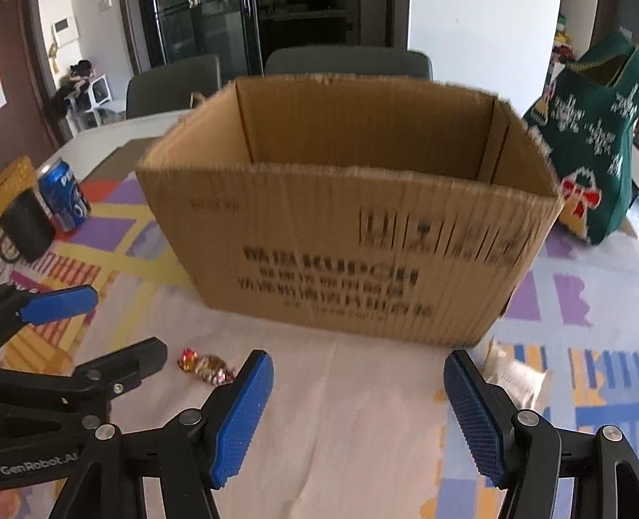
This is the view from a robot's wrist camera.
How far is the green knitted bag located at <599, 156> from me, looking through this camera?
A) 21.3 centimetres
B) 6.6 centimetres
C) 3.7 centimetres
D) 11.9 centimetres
A)
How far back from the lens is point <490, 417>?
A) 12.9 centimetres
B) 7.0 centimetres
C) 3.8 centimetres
B)
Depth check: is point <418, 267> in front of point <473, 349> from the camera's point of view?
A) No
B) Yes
B)
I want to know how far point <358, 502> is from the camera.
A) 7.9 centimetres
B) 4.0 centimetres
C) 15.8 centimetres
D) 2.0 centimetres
C)
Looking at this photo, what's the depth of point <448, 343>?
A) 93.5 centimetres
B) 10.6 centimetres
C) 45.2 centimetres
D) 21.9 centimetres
D)
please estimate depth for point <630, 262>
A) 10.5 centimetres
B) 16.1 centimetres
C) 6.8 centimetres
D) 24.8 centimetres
D)
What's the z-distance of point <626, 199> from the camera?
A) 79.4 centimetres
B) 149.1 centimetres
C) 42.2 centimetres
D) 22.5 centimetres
D)
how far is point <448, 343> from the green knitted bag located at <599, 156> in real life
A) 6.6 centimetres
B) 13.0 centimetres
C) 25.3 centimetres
C)
